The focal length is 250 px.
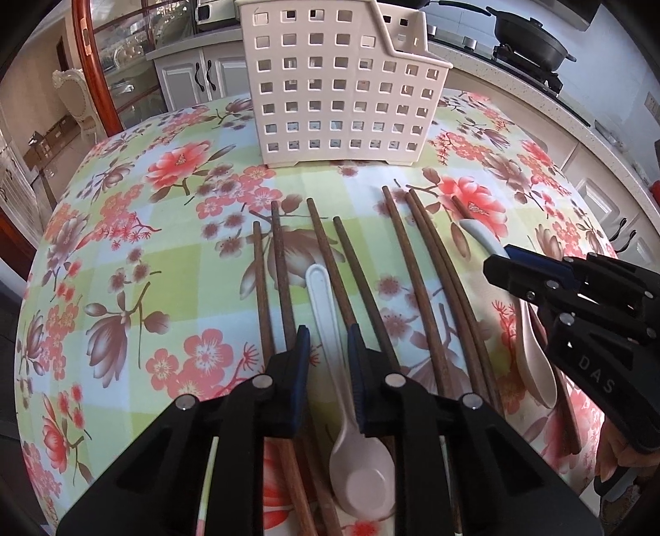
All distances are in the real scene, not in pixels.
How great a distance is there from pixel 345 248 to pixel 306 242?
25 mm

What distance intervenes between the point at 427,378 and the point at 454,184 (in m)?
0.17

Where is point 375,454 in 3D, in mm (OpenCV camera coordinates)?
(21, 80, 89)

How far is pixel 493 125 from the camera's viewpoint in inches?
11.81

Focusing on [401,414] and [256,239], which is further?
[256,239]

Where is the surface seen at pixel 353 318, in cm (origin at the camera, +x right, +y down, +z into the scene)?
(1.4, 2.6, 13.7)

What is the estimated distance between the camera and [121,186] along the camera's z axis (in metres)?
0.19

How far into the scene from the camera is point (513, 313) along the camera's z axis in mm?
142

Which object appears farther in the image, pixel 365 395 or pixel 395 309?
pixel 395 309

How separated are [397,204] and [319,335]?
11.4 centimetres

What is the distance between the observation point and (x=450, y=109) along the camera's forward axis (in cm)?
30.4

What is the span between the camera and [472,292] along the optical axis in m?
0.15

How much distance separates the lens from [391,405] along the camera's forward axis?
0.233ft

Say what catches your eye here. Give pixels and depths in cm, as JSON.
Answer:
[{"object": "chopsticks", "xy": [417, 280], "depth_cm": 14.8}]

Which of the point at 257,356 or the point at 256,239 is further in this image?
the point at 256,239

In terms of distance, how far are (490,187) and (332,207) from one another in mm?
167

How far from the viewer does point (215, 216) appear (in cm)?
17.2

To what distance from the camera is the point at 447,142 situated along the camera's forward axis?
24.4cm
